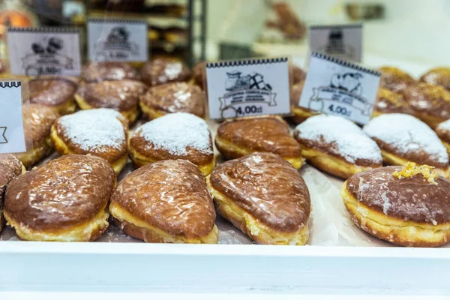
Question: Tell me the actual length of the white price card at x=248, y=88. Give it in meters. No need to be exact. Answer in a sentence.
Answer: In real life, the white price card at x=248, y=88 is about 0.09 m long.

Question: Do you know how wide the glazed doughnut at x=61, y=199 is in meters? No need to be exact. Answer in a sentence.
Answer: The physical width of the glazed doughnut at x=61, y=199 comes out to 0.09 m.

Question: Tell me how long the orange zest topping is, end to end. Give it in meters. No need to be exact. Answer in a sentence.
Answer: The longest side of the orange zest topping is approximately 0.04 m.

